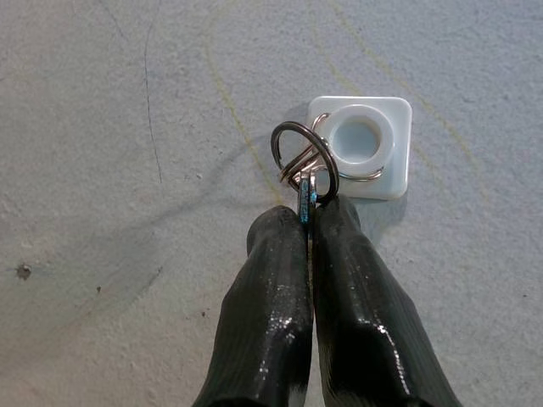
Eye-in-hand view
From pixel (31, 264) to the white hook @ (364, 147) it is 6.5in.
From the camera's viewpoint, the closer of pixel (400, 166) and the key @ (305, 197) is the key @ (305, 197).
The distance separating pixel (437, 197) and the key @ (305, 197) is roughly 2.2in.
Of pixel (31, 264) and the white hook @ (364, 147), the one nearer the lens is the white hook @ (364, 147).
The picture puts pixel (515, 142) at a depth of 4.9in.
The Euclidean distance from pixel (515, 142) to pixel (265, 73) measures 4.1in.
